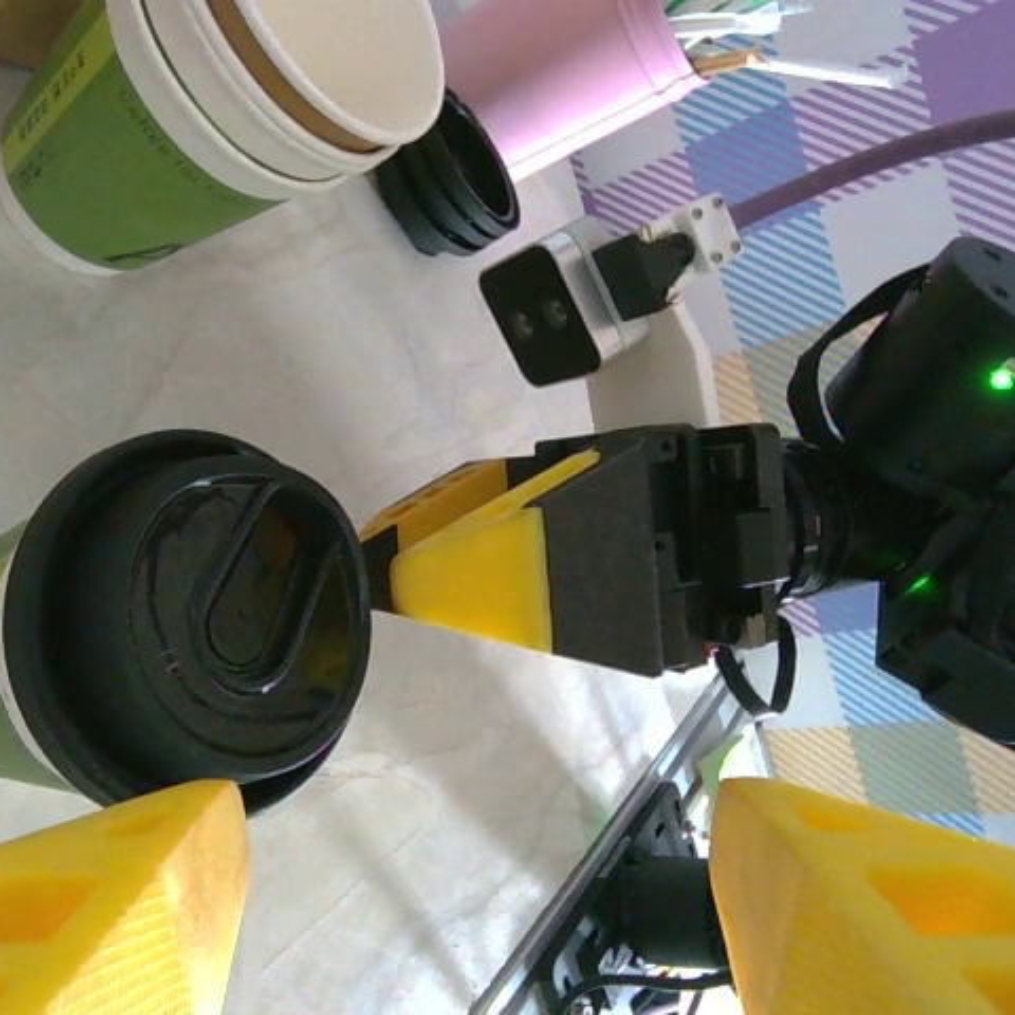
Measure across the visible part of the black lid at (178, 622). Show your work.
Actual size ≈ 7.5 cm
Edge pixels: (39, 612), (368, 636)
Size in pixels = √((368 - 39)² + (636 - 612)²) = 330 px
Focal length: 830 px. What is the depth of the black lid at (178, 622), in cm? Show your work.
Depth = focal length · actual size / size in pixels = 830 · 7.5 / 330 = 18.9 cm
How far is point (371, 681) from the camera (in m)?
0.385
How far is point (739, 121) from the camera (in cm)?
67.1
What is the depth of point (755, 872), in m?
0.080
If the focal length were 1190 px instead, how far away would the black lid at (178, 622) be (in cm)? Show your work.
Depth = focal length · actual size / size in pixels = 1190 · 7.5 / 330 = 27.0 cm
